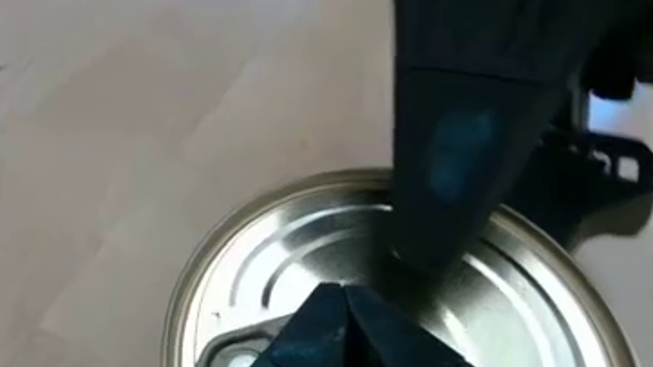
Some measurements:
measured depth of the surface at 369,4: 32.6 centimetres
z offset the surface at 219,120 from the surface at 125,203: 4.2 centimetres
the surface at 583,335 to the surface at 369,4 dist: 24.0 centimetres
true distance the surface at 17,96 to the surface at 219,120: 6.9 centimetres
